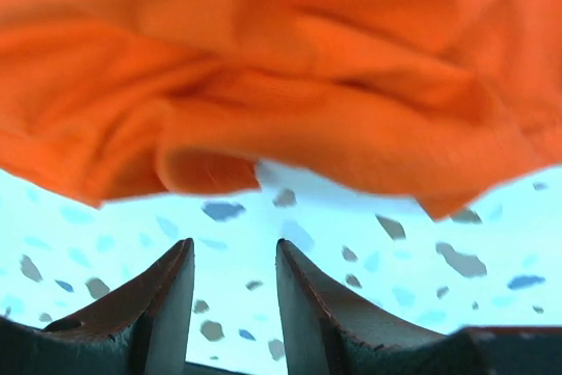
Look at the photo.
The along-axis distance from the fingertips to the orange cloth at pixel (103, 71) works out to 2.3 in.
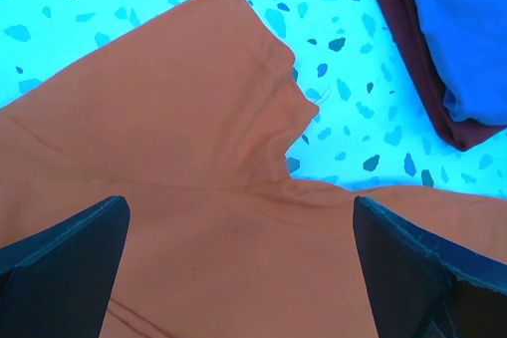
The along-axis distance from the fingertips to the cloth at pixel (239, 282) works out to 1.2 in.
